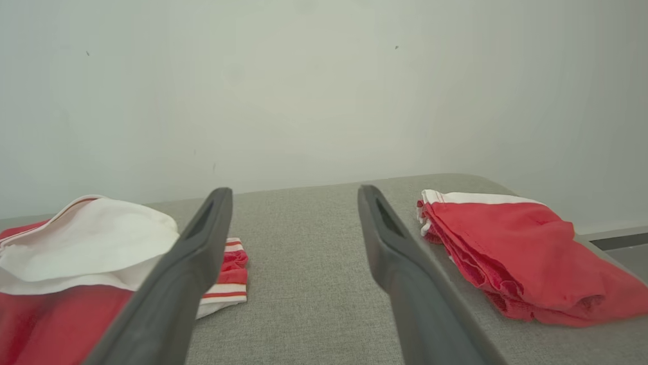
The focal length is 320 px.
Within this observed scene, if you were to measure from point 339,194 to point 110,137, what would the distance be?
48.7 centimetres

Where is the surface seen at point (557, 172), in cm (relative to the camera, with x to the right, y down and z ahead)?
(53.4, -2.2, 73.6)

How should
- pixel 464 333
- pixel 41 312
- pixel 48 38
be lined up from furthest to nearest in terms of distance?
pixel 48 38 → pixel 41 312 → pixel 464 333

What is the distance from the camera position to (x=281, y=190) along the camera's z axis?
0.509 meters

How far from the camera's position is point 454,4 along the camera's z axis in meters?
0.592

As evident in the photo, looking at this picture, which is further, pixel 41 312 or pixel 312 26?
pixel 312 26

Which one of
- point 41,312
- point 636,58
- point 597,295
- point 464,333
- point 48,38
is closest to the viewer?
point 464,333

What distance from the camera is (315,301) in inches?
11.06

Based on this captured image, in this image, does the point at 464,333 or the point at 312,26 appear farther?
the point at 312,26

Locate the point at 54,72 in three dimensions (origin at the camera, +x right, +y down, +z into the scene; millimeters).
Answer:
(-512, -210, 560)

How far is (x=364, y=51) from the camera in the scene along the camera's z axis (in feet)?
1.991

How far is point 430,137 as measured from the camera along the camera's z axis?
0.678 m

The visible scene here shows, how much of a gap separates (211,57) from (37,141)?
1.322ft

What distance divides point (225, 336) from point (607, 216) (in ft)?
3.121

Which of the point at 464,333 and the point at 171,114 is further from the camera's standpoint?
the point at 171,114

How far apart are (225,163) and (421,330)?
2.083ft

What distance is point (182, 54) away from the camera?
0.575 metres

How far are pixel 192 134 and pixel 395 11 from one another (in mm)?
456

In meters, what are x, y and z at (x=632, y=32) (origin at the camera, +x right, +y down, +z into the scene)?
(0.621, -0.301, 0.635)

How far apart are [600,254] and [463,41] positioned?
0.439 metres

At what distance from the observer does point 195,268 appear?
7.9 cm

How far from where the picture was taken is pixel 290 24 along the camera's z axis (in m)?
0.578

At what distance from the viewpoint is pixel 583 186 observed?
0.754 metres
